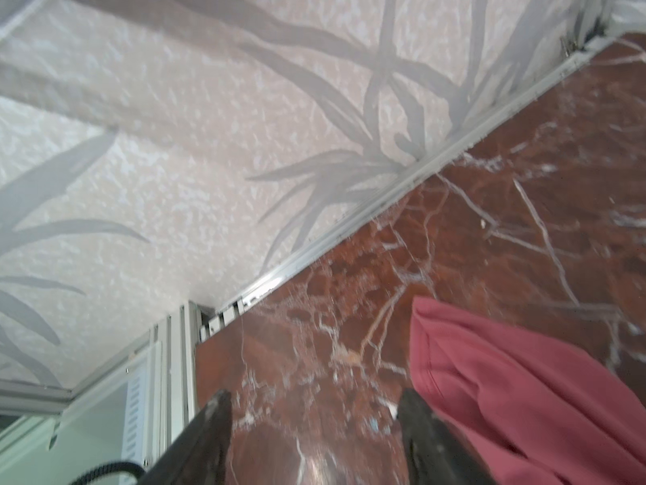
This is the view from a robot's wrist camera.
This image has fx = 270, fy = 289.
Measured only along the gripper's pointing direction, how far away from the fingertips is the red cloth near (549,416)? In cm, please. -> about 6.7 centimeters
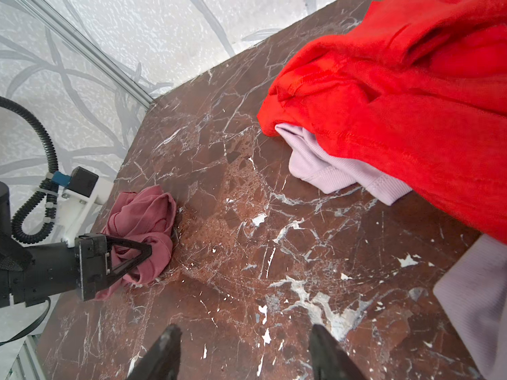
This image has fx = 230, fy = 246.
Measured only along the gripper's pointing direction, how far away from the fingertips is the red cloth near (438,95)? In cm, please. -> about 7.9 centimeters
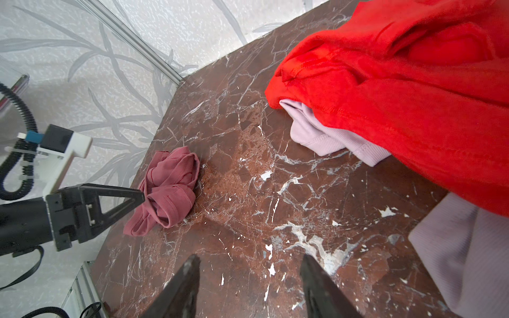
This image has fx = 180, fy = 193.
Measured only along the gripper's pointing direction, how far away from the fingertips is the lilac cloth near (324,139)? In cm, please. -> about 15.2 centimeters
